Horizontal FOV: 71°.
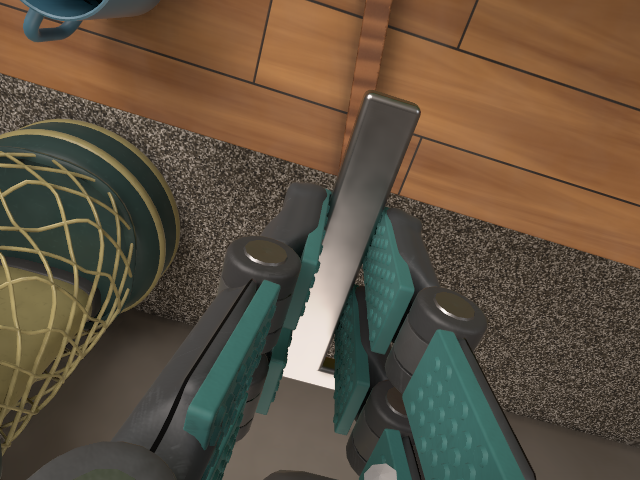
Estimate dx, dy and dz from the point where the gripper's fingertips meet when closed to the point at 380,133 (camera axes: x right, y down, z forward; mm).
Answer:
(13, -45, -13)

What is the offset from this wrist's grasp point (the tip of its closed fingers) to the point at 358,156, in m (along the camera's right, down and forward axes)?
(0.007, -0.039, -0.010)

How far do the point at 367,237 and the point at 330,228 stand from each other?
0.46 inches

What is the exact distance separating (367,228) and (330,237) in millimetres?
12

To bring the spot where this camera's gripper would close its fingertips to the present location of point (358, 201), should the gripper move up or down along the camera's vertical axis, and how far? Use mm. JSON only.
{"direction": "up", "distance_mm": 27}

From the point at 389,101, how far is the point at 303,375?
0.327 ft

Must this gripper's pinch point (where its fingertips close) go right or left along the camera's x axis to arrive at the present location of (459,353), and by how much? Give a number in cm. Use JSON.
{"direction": "right", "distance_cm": 2.3}

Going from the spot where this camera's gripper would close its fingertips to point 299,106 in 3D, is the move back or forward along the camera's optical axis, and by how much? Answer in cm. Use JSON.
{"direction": "forward", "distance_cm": 33.9}

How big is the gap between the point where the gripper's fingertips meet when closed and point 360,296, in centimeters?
1.5

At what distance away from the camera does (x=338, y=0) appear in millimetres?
427

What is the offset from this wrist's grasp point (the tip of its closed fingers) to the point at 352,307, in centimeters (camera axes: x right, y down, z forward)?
(0.7, 0.5, 0.7)

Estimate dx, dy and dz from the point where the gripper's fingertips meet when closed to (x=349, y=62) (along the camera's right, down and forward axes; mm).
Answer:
(26, -194, 316)

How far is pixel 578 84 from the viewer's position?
1.465 feet

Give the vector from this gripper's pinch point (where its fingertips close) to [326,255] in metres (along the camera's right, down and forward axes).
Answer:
(-0.001, -0.011, 0.005)

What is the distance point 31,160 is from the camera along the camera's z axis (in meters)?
1.05

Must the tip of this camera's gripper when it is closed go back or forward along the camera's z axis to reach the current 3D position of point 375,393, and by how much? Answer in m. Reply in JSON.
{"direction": "back", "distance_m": 0.025}

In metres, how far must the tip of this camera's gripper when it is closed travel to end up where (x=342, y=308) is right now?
0.02

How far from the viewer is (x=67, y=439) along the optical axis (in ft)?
3.54

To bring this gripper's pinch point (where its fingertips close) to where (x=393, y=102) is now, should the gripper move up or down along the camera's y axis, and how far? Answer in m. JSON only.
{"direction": "up", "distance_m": 0.052}

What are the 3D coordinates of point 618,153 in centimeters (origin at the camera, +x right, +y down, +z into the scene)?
(31.4, -9.1, 47.4)
